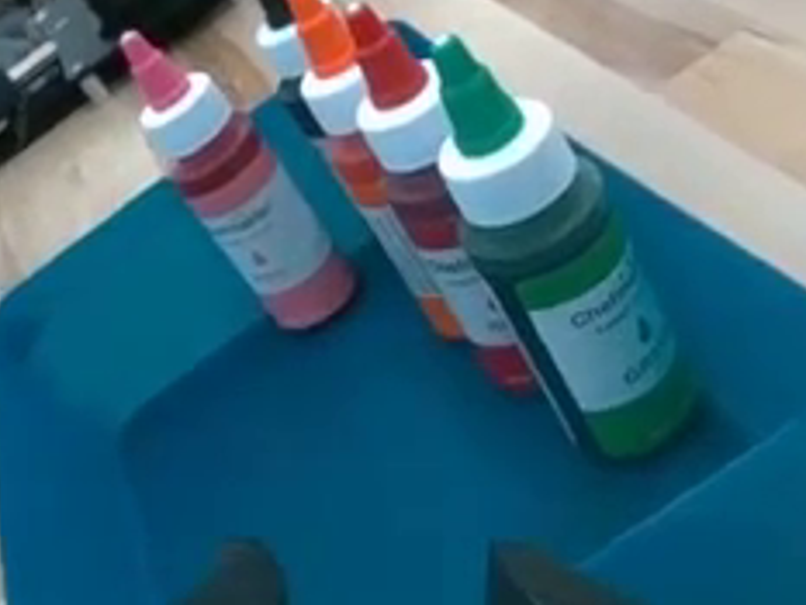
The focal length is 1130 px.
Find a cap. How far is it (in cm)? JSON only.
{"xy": [503, 157], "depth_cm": 23.8}
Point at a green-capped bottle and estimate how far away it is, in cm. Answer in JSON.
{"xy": [541, 226], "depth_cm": 24.2}
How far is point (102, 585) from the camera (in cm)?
34.0
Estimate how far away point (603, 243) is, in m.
0.25
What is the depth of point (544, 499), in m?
0.30
